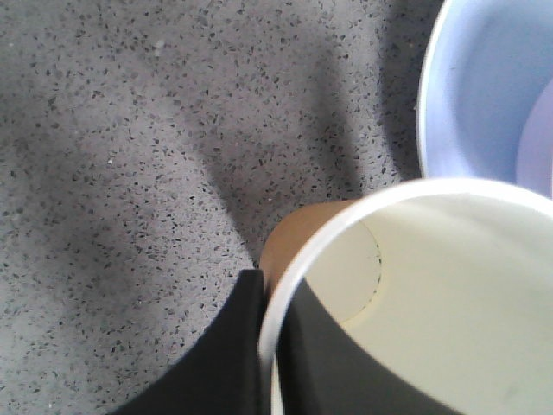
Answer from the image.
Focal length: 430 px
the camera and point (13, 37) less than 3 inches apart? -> no
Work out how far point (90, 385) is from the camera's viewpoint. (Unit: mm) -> 219 millimeters
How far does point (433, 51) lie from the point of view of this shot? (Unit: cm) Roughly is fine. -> 19 centimeters
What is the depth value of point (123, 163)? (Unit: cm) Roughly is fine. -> 21 centimeters
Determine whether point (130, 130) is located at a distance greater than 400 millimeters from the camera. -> no
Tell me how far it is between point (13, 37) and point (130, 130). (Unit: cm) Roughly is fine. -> 7 centimeters
